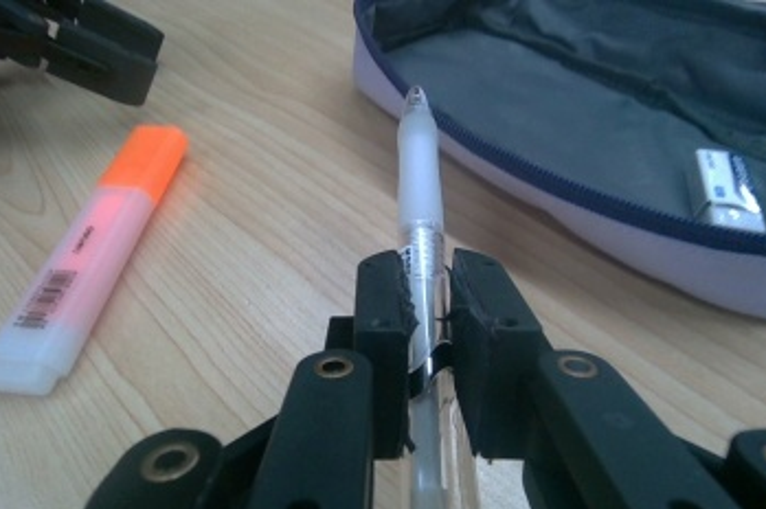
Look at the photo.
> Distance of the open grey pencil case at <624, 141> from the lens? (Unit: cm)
20.9 cm
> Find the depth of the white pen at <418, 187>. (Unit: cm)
10.7 cm
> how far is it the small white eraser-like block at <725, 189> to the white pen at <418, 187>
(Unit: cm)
13.6 cm
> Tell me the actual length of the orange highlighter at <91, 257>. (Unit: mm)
120 mm
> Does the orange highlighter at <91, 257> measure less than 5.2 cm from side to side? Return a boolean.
true
